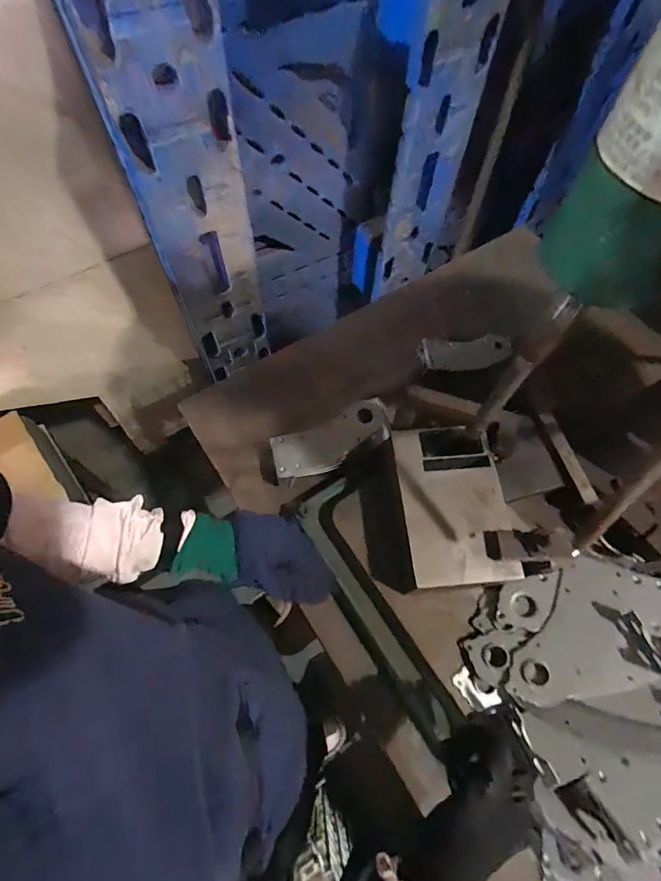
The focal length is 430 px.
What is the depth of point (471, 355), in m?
0.731
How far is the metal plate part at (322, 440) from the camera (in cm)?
62.9
